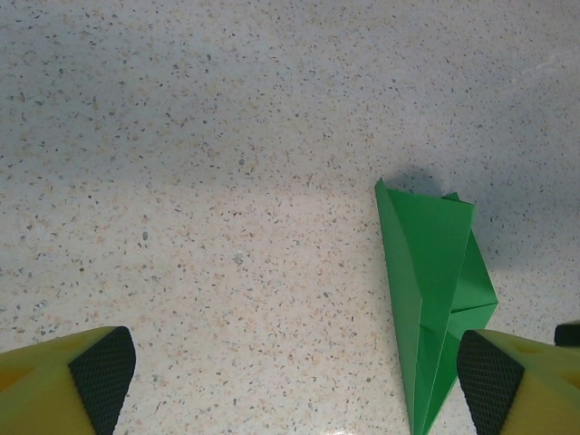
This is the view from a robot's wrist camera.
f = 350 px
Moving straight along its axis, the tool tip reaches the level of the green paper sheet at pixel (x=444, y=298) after 14.5 centimetres.
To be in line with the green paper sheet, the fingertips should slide 11.4 centimetres to the right.
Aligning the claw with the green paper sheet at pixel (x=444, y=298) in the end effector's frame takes 11.4 centimetres to the right and 10.4 centimetres down.
